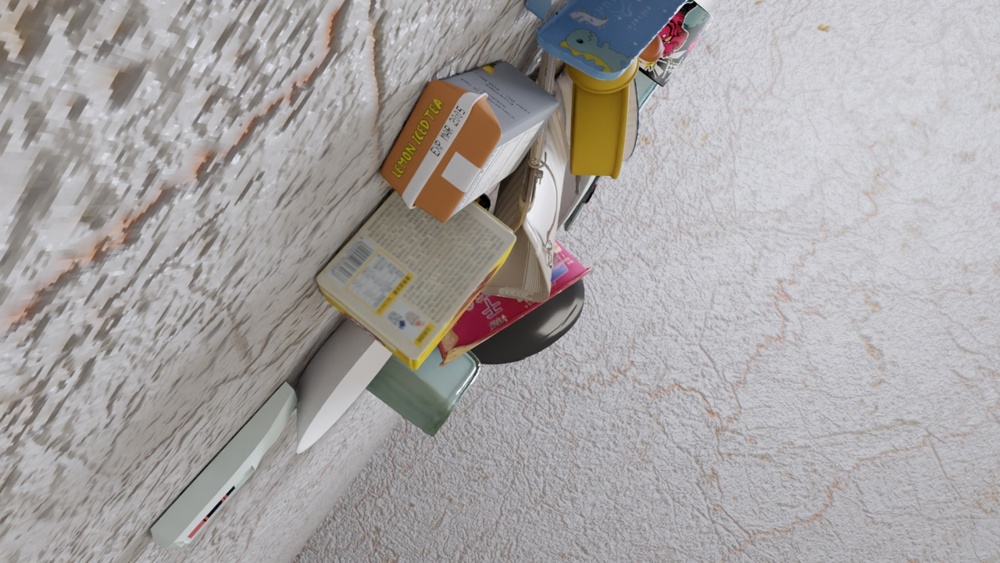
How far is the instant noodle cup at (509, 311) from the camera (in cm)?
71.0
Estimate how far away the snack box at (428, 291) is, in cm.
47.6
